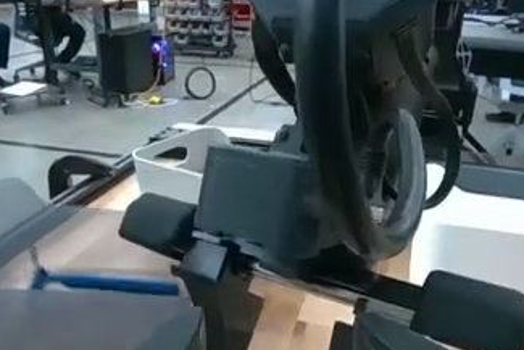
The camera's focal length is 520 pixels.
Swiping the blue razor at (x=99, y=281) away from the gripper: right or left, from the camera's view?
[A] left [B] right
[A] left
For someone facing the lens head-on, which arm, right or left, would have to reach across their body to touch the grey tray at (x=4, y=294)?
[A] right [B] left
[B] left
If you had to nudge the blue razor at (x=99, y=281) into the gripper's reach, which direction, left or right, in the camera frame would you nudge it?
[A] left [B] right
[B] right
